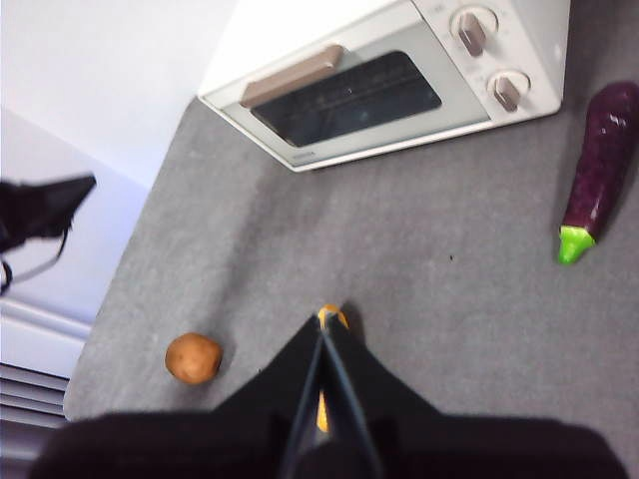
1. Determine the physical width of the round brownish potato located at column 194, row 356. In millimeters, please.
approx. 72 mm
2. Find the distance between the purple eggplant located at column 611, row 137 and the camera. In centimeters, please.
approx. 36.9 cm
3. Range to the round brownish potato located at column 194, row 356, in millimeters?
approx. 582 mm
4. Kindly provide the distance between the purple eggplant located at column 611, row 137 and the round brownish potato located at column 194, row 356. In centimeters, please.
approx. 51.3 cm
